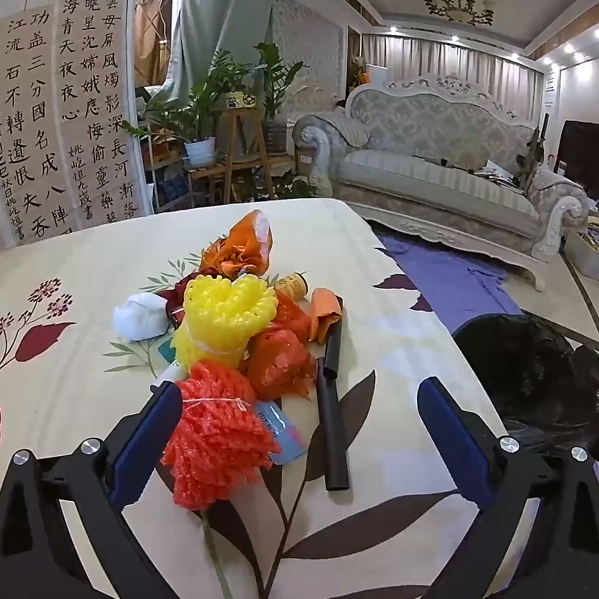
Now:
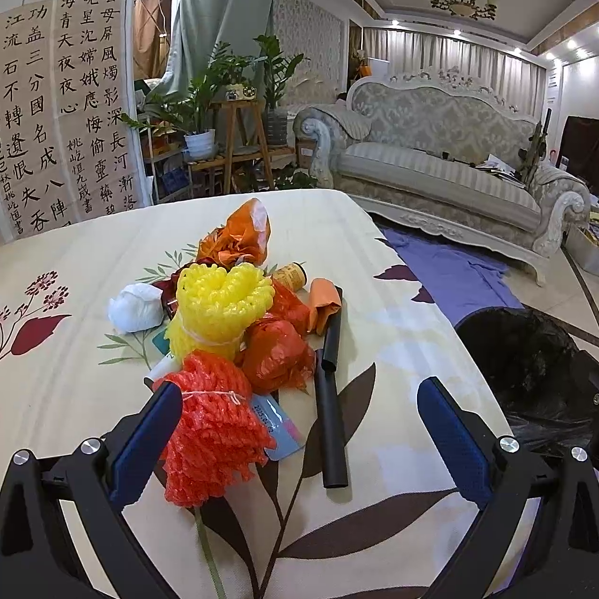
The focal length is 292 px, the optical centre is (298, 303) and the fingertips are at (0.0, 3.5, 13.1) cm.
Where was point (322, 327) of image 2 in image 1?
[323, 336]
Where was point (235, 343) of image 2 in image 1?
[240, 352]
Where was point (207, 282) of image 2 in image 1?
[213, 293]
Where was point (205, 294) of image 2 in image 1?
[212, 305]
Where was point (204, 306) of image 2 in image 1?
[211, 317]
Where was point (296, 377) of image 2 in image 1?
[299, 384]
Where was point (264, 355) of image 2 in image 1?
[268, 363]
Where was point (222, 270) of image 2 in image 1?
[226, 281]
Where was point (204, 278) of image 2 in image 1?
[210, 289]
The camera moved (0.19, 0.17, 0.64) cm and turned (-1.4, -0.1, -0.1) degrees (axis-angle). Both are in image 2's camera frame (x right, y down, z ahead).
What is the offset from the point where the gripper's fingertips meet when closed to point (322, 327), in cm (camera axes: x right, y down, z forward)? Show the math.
Same point in image 1: (323, 336)
Lens distortion: small
With the camera's turn undone = (323, 336) rotated by (1.4, 0.1, 0.1) degrees = (323, 329)
Parallax in y = 329 - 327 = 2 px, too small to triangulate
Depth by eye ≈ 21.3 cm
Right of the camera = (x - centre x) × depth / focal length = (322 - 298) × 21.3 / 292 = 1.8 cm
Down from the camera = (y - centre y) × depth / focal length = (327 - 303) × 21.3 / 292 = 1.8 cm
From the fingertips = (right, down, depth) - fingertips = (1.8, 1.8, 21.3) - (0.0, 3.5, 13.1) = (1.8, -1.7, 8.2) cm
Between the fingers? no
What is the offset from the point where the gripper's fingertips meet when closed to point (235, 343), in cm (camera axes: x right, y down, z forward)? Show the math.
Same point in image 1: (240, 352)
Lens distortion: small
With the camera's turn undone = (240, 352) rotated by (1.4, 0.1, 0.1) degrees = (241, 345)
Parallax in x = 241 - 235 = 6 px, too small to triangulate
Depth by eye ≈ 16.3 cm
Right of the camera = (x - centre x) × depth / focal length = (235 - 298) × 16.3 / 292 = -3.5 cm
Down from the camera = (y - centre y) × depth / focal length = (343 - 303) × 16.3 / 292 = 2.2 cm
From the fingertips = (right, down, depth) - fingertips = (-3.5, 2.2, 16.3) - (0.0, 3.5, 13.1) = (-3.5, -1.3, 3.2) cm
Between the fingers? no
